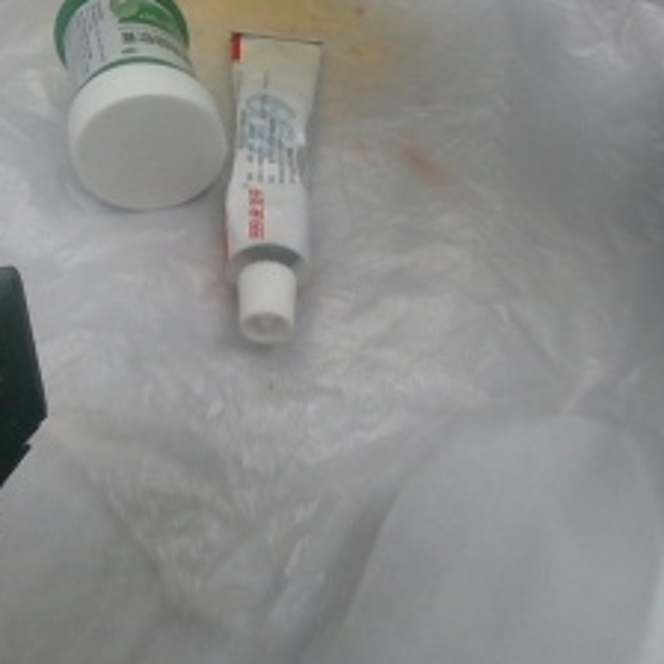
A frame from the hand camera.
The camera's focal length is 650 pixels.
A grasp on the white cap at pixel <268, 277> requires a jaw opening of about 14 mm.
Straight-line distance, the tube at pixel <277, 60> to the white cap at pixel <268, 277>: 101 mm.
Comparing the white cap at pixel <268, 277> with the tube at pixel <277, 60>, the nearer to the camera is the white cap.
The estimated length of the white cap at pixel <268, 277> is 21 mm.
